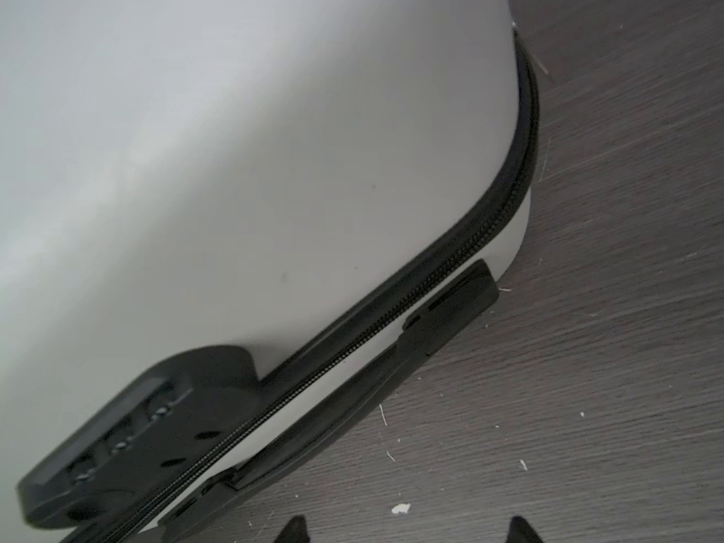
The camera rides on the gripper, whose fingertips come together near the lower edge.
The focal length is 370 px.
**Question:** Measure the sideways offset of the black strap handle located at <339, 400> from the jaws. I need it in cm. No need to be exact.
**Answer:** 3 cm to the left, roughly.

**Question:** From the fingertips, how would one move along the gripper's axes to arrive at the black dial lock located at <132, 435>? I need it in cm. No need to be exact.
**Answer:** Head 7 cm to the left, 2 cm up and 1 cm forward.

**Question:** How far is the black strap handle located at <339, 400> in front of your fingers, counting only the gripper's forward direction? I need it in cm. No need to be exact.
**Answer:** Roughly 8 cm ahead of the tips.

